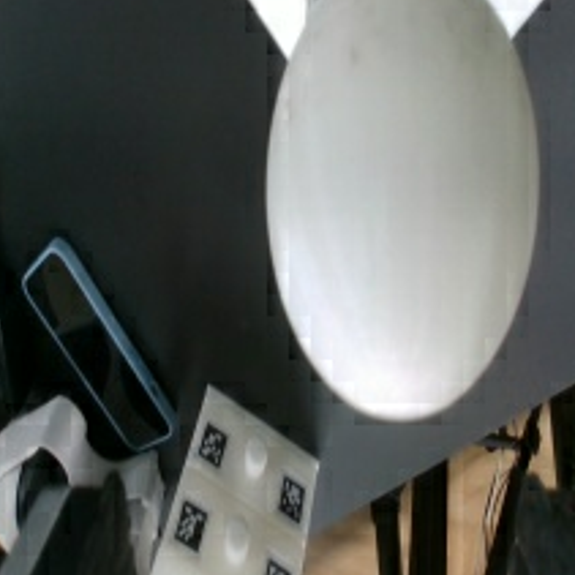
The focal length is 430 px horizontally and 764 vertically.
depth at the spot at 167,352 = 40 cm
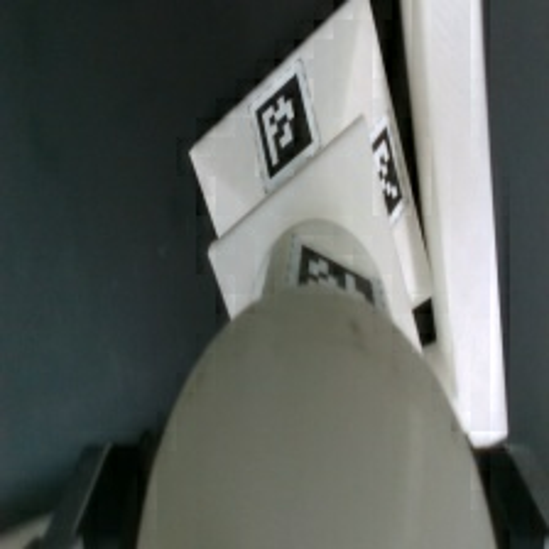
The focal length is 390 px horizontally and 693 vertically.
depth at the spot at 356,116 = 16 cm
